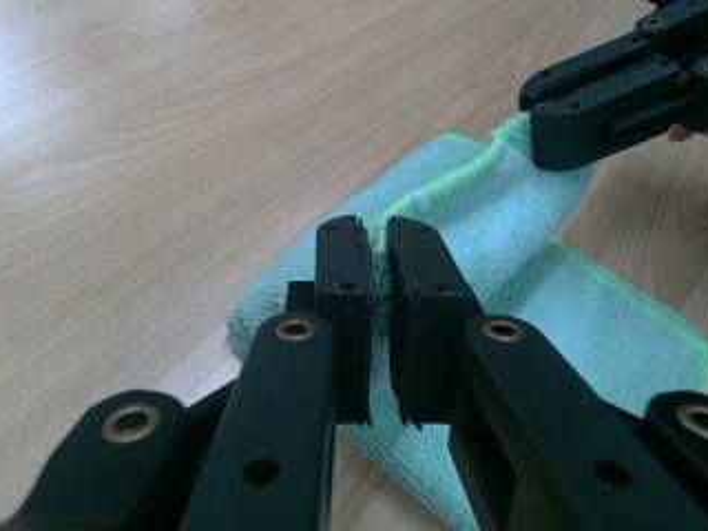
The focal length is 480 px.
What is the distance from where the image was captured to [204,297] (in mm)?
169

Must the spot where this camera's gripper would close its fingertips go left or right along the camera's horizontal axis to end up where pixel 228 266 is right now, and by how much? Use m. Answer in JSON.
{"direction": "left", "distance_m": 0.054}

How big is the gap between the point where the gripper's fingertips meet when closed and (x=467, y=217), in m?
0.03

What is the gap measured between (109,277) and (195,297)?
3.1 cm

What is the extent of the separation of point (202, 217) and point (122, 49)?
11.8cm

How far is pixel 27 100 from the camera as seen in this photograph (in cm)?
20.6

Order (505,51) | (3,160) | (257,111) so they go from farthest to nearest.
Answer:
(505,51)
(257,111)
(3,160)

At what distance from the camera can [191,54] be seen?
0.24 meters

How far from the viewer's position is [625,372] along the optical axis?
0.18m

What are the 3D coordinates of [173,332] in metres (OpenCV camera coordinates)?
(-0.061, 0.023, 0.159)

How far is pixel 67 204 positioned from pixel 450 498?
169mm

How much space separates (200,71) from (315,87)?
5.8cm

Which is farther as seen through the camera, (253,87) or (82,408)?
(253,87)

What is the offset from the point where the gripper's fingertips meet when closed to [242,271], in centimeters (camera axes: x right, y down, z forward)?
(-4.9, -0.4, 6.5)

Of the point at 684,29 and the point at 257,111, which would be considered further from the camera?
the point at 257,111

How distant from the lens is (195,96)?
0.741 ft

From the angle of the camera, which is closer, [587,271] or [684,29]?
[684,29]

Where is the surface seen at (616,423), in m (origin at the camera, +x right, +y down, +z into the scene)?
(0.027, 0.016, 0.050)

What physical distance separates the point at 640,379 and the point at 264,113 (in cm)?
19.4

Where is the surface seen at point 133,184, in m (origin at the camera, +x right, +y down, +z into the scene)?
(-0.089, -0.033, 0.191)

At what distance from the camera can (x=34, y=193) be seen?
180 mm

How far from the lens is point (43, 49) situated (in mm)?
227

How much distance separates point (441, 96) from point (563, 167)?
124 mm

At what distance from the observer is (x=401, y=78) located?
262mm

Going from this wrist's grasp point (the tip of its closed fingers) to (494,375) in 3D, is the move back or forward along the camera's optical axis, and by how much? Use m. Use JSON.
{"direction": "back", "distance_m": 0.058}

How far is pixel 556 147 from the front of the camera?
0.483 ft

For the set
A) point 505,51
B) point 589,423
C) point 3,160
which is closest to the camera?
point 589,423
